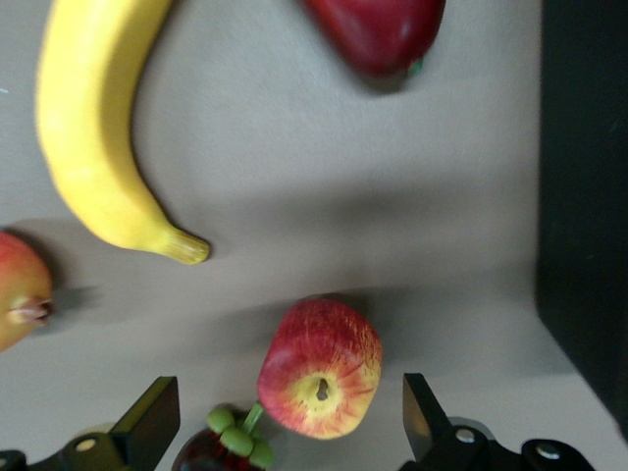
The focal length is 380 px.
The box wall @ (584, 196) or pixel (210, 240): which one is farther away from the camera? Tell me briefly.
Pixel (210, 240), by depth.
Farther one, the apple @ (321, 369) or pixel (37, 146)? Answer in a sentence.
Pixel (37, 146) is further away.
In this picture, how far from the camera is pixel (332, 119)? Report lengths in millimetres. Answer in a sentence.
The camera is 215 mm from pixel (332, 119).
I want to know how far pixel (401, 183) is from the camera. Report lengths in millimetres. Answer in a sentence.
It's 223 mm away.
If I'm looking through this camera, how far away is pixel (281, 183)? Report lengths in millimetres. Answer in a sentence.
Pixel (281, 183) sits about 227 mm away.
